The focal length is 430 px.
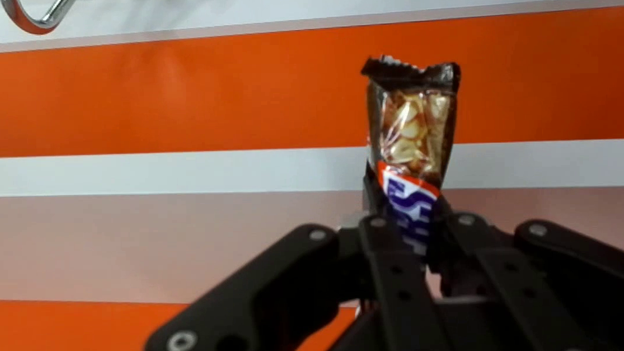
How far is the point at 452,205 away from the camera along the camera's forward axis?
0.688ft

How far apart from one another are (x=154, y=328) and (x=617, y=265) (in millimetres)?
373

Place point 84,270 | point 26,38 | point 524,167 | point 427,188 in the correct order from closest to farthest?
1. point 427,188
2. point 524,167
3. point 84,270
4. point 26,38

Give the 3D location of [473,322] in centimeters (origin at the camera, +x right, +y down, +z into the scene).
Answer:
(3.4, 3.1, 9.1)

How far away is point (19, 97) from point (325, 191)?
608 millimetres

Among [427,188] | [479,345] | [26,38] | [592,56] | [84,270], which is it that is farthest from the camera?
[26,38]

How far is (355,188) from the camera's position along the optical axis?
0.20 m

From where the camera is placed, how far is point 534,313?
0.271 feet

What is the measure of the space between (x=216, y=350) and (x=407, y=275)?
4.3 centimetres

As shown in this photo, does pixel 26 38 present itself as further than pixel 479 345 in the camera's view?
Yes

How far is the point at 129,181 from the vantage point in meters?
0.23

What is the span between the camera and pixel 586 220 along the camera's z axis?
21.5 cm

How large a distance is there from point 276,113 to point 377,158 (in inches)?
15.98

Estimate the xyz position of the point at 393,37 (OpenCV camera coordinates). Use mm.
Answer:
(112, -191, 585)

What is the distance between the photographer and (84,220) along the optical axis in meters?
0.25

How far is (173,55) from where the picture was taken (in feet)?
2.06

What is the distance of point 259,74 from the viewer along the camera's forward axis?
1.908 ft

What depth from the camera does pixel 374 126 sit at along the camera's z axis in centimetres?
14.7

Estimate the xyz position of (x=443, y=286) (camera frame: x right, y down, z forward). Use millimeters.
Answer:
(41, 35, 134)

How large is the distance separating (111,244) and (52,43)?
53.8 cm

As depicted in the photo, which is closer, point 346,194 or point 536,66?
point 346,194

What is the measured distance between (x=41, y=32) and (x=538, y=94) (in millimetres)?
587

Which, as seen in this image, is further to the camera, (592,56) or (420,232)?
(592,56)
